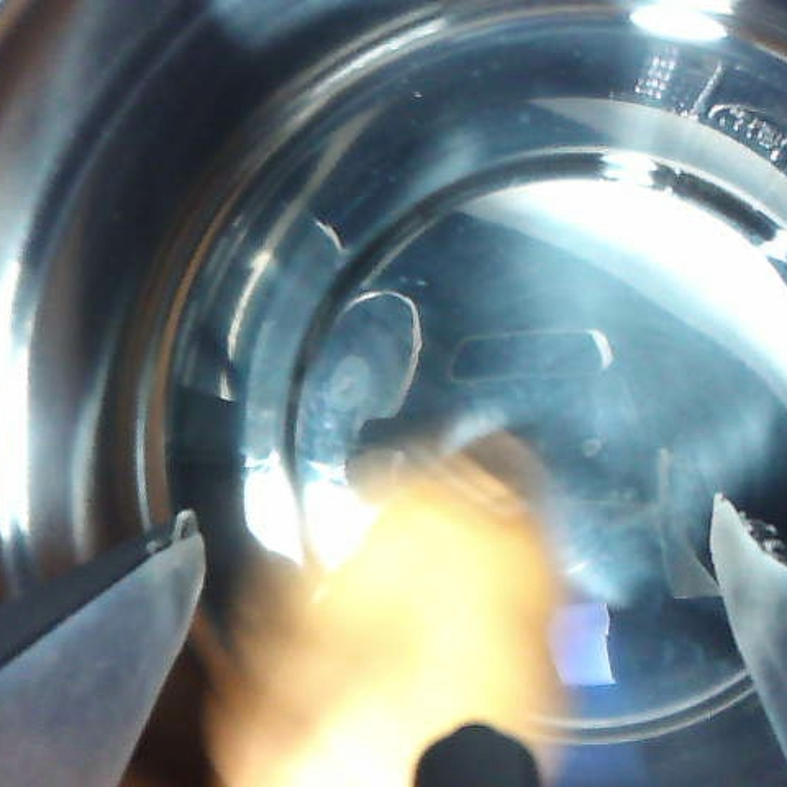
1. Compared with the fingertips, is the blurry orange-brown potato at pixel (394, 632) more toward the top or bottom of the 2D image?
bottom
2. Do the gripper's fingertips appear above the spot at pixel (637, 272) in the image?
no
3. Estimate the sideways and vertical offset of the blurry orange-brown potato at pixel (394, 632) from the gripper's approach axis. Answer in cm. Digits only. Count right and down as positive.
(-1.5, 3.6)
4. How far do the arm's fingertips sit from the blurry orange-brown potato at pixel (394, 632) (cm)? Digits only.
4.2
